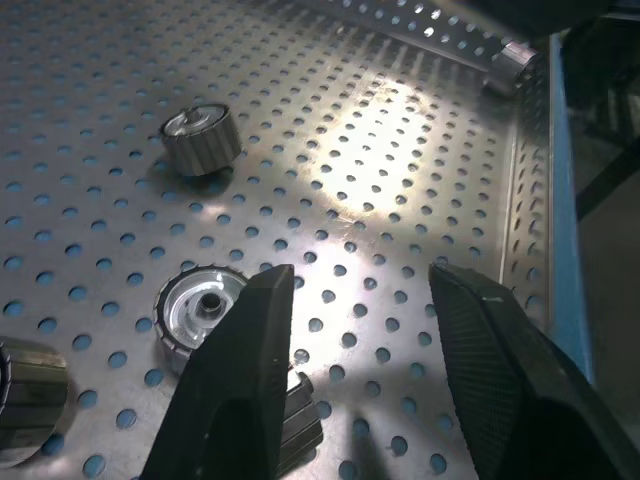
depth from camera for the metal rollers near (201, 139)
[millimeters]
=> About 168 mm from the camera.
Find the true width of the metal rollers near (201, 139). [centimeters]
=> About 3.2 cm, judging by the image.
